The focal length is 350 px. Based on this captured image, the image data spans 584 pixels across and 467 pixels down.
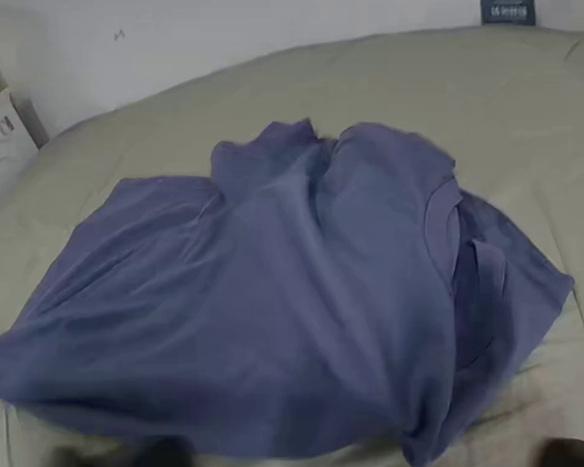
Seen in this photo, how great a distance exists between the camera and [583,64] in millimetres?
443

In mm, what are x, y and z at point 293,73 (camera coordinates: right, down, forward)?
(-9, -355, 732)

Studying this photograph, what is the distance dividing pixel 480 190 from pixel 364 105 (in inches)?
9.93

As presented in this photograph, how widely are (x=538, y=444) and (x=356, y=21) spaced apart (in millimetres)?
1118

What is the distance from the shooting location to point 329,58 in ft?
2.532

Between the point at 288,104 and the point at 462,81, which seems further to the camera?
the point at 288,104

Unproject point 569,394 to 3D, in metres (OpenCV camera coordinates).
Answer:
(0.155, 0.090, 0.138)

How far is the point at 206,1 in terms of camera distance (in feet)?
3.184

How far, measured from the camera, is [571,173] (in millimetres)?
260

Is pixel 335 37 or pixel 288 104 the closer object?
pixel 288 104

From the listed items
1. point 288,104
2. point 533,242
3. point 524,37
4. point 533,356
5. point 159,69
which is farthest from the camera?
point 159,69

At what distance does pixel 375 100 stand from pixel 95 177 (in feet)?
1.724

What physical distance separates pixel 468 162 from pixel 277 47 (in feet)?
3.027

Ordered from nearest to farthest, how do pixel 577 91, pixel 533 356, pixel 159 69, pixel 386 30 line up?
1. pixel 533 356
2. pixel 577 91
3. pixel 386 30
4. pixel 159 69

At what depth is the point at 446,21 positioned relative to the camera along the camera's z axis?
0.875 metres

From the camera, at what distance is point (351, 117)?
1.492ft

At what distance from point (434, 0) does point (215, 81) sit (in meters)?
0.678

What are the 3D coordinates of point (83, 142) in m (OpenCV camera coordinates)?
(-0.652, -0.291, 0.961)

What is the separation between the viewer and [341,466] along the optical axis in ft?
0.544

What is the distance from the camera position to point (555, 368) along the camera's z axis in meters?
0.153

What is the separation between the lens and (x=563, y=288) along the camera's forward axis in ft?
0.587

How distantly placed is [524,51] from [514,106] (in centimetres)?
32.7
